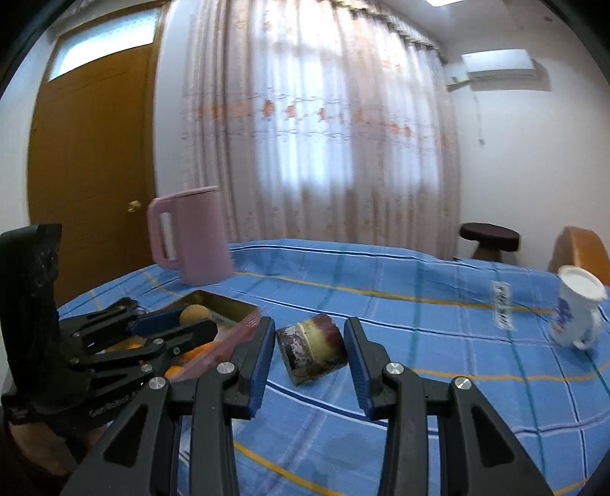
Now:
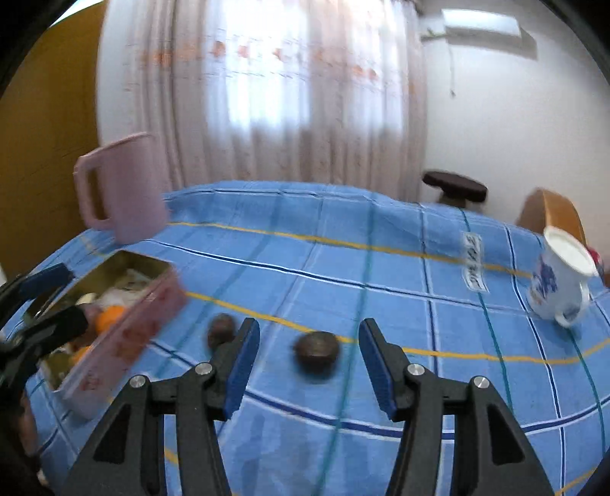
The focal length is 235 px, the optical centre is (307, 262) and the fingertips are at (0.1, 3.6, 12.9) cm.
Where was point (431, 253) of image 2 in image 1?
[468, 301]
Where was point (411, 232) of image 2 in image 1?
[451, 285]
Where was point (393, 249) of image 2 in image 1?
[437, 300]
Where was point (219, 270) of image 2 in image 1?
[293, 316]
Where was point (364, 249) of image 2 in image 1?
[413, 301]
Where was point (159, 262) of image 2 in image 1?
[242, 303]
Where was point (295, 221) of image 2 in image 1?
[355, 277]
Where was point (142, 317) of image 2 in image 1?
[231, 348]
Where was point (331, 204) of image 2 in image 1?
[385, 263]
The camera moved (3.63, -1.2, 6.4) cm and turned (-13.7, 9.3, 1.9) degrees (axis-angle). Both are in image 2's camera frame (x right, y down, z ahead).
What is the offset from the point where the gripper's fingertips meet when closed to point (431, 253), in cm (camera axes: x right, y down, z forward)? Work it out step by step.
In image 1: (468, 301)
Lens distortion: too large to triangulate
Depth ~ 29.5 cm
Right of the camera ~ 17.4 cm
Down from the camera ~ -1.3 cm
Offset = (right, down, depth) - fingertips = (17.4, -1.3, 29.5) - (0.1, 3.6, 12.9) = (17.3, -4.9, 16.6) cm
Would closing now pinch that exact spot? no
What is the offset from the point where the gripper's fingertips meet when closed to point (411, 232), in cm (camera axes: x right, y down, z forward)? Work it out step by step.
In image 1: (451, 285)
Lens distortion: too large to triangulate
Depth ~ 30.8 cm
Right of the camera ~ 14.7 cm
Down from the camera ~ -4.2 cm
Offset = (right, down, depth) - fingertips = (14.7, -4.2, 30.8) - (0.1, 3.6, 12.9) = (14.6, -7.8, 17.9) cm
Would closing now pinch that exact spot? no
